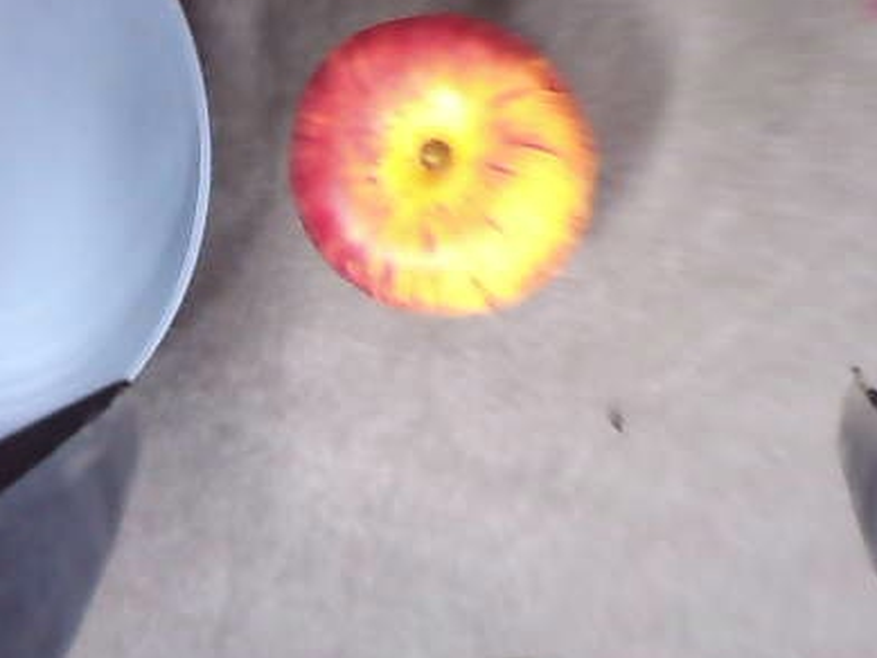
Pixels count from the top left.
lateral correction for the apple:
left
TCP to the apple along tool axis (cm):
11
